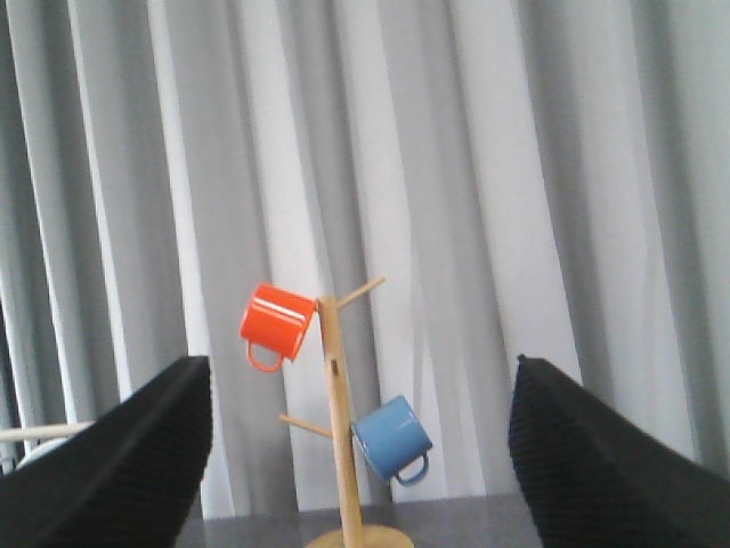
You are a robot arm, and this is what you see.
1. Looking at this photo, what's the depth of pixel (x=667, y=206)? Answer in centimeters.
around 74.0 centimeters
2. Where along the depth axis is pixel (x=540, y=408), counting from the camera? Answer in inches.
around 4.0 inches
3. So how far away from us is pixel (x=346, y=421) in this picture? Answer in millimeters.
around 634 millimeters
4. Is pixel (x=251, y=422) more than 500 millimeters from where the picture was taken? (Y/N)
Y
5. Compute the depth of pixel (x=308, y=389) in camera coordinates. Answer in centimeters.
around 79.1 centimeters
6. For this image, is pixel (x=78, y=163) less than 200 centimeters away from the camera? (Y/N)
Y
